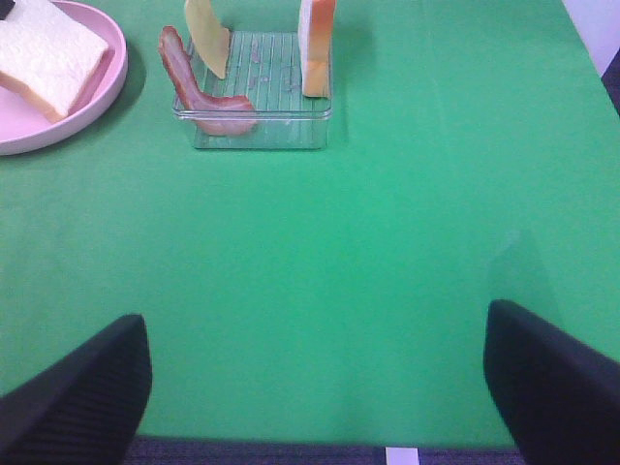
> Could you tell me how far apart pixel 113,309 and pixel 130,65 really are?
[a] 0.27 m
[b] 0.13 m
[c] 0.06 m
[a]
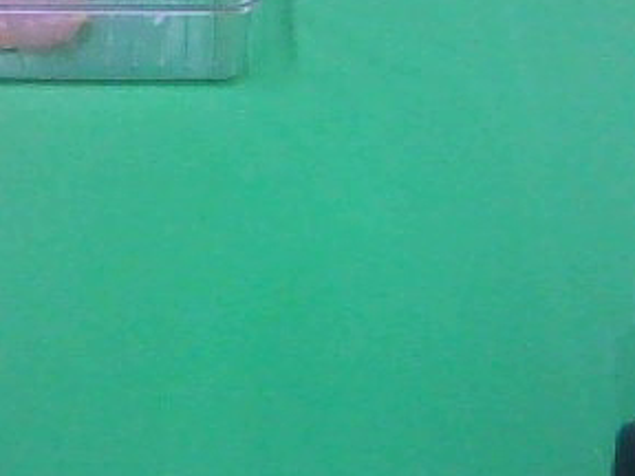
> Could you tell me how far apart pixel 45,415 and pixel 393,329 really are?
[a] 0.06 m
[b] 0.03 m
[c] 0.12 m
[c]
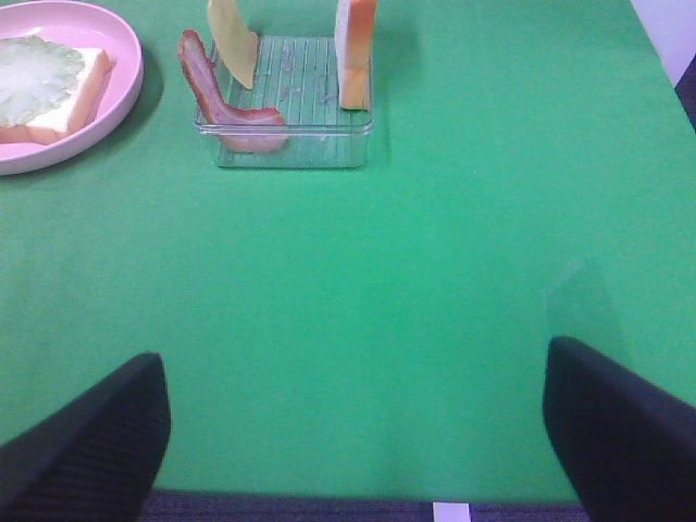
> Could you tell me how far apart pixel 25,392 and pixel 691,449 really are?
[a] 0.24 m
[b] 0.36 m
[b]
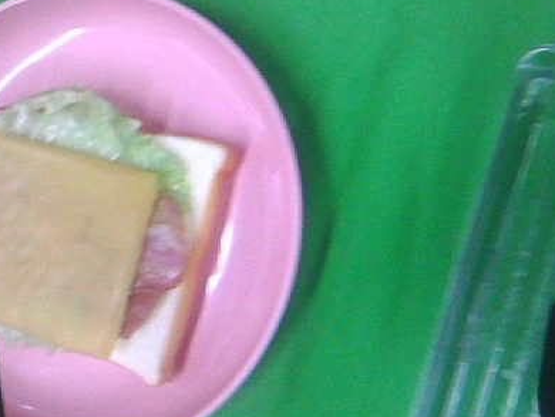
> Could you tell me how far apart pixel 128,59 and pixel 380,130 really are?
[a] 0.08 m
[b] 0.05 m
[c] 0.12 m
[c]
